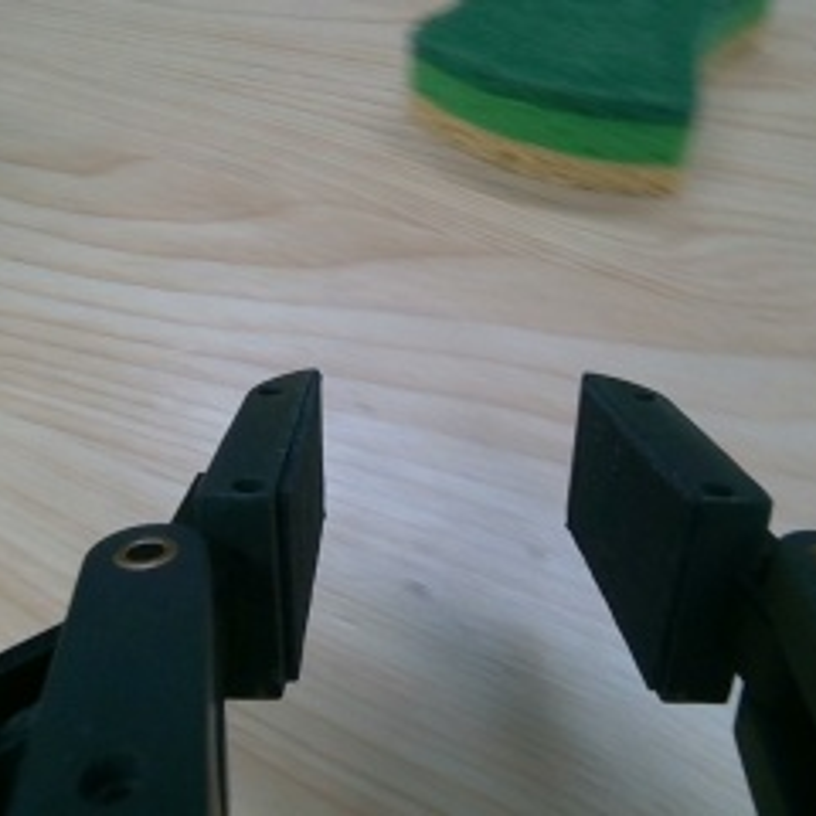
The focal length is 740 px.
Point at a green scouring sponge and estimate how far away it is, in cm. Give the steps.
Location: (552, 79)
Edge pixels: (413, 96), (695, 96)
Apparent span = 695 - 413 = 282 px
True span ≈ 7.2 cm
Depth = focal length × true span / apparent span = 740 × 7.2 / 282 = 18.9 cm
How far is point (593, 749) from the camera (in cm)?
11.8
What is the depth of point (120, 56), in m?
0.24
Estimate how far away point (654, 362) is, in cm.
16.0
